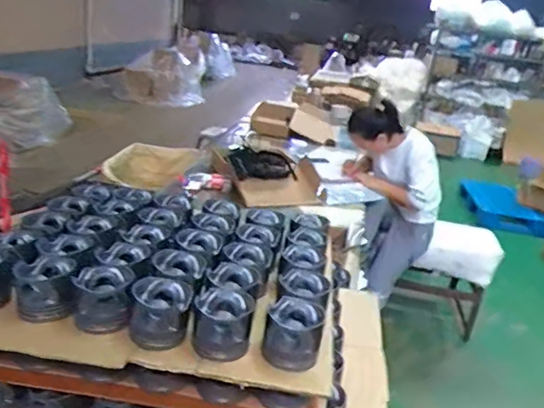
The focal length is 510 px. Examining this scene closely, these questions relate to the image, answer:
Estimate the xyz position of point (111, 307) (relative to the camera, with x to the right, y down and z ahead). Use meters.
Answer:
(-0.246, 0.159, 0.777)

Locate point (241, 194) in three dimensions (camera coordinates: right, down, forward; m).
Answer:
(-0.132, -0.040, 2.225)

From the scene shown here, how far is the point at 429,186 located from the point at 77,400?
6.534 feet

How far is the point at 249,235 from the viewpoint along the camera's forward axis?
40.83 inches

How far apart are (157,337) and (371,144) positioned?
1.944 metres

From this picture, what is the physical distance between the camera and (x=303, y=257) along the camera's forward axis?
3.143 ft

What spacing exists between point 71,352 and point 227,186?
1528mm

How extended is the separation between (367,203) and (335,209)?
0.233 m

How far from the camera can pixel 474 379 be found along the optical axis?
2480 mm

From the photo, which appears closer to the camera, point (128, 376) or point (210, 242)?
point (128, 376)

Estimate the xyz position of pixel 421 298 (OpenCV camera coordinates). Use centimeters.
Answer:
(83.2, 52.4, 282.8)

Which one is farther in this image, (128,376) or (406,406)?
(406,406)

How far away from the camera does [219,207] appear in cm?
115.5

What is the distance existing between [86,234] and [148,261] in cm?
18.2

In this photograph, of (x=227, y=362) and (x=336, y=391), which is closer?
(x=227, y=362)

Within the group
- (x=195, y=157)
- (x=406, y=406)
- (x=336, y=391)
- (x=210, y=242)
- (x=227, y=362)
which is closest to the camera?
(x=227, y=362)

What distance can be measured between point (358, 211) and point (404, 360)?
0.744 metres

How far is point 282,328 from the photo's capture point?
74.2 cm

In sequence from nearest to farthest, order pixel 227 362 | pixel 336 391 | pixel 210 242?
pixel 227 362, pixel 336 391, pixel 210 242

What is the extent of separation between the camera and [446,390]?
92.77 inches

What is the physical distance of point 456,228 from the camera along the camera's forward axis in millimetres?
2740

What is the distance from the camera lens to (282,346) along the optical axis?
0.740m

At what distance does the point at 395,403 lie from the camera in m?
2.198
